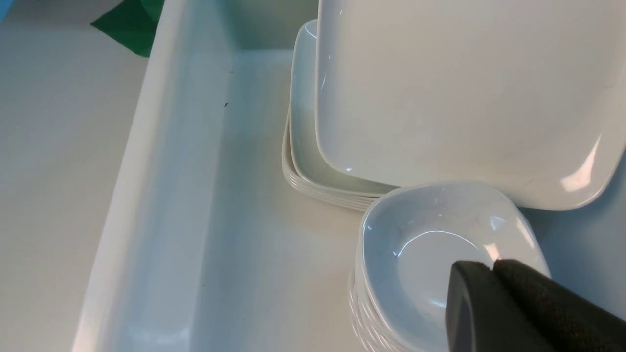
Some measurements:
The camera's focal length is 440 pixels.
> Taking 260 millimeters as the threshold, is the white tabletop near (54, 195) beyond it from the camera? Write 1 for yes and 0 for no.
1
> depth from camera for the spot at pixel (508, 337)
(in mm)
85
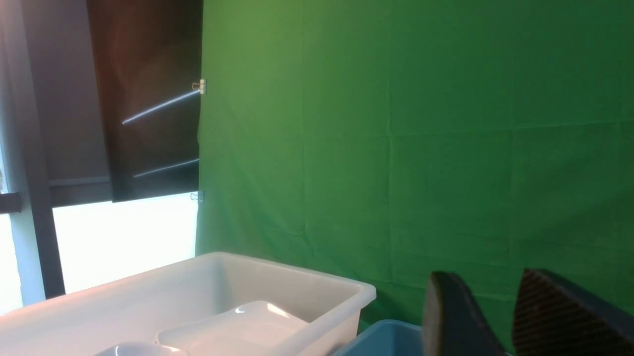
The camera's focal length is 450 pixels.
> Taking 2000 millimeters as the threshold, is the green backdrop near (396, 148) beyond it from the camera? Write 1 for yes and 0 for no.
0
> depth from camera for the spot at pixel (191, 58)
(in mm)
1061
